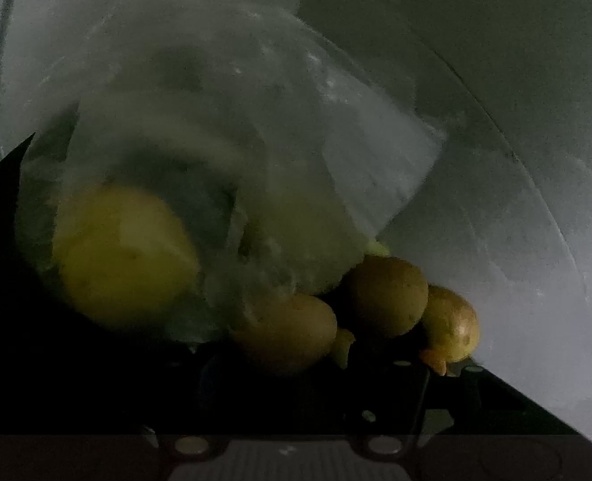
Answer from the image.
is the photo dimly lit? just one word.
yes

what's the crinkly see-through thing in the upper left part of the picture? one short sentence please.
it looks like a clear plastic bag.

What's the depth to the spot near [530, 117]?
~17.0 centimeters.

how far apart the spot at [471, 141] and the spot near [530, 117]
~4.7 centimeters.

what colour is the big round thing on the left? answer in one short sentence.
it's yellow.

